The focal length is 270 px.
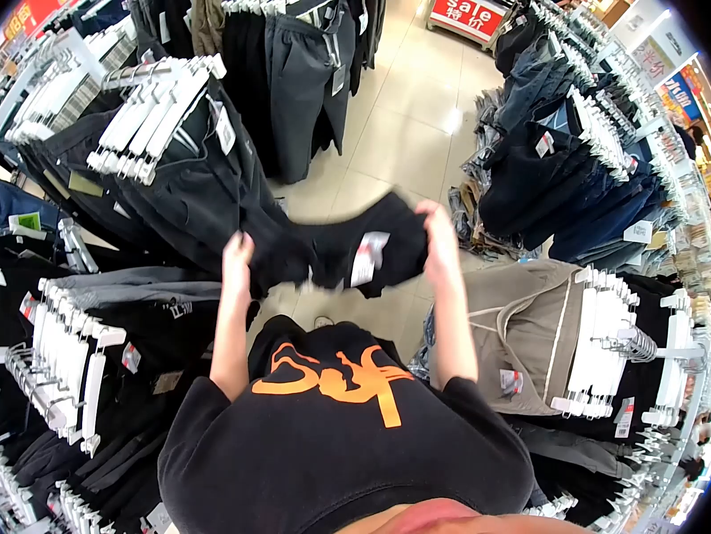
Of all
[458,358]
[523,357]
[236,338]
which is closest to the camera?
[236,338]

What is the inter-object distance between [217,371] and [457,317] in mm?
363

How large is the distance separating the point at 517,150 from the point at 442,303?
2.519ft

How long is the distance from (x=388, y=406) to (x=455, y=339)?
18.1 cm

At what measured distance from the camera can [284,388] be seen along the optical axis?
26.2 centimetres

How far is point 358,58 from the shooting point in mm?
1267

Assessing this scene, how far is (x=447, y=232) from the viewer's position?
38.7 cm

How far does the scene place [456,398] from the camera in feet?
1.050

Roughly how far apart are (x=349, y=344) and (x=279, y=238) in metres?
0.235

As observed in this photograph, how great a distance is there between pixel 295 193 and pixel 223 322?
1.334m

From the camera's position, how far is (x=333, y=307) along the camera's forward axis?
1.457m

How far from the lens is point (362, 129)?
1.624 m

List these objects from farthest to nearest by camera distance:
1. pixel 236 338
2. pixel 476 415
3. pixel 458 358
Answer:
pixel 458 358
pixel 236 338
pixel 476 415

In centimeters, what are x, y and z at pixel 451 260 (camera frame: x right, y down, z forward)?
(13.9, -1.0, 37.7)

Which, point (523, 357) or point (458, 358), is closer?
point (458, 358)

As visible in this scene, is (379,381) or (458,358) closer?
(379,381)

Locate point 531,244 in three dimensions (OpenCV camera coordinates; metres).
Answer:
(0.790, -0.107, 1.038)

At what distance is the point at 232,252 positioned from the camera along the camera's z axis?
35.9 cm

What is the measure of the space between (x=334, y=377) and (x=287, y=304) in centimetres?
114.7

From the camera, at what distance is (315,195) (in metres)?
1.563

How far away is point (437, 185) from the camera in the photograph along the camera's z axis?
1615 millimetres

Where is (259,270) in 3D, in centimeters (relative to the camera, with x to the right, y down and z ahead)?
(-13.6, 0.4, 37.5)
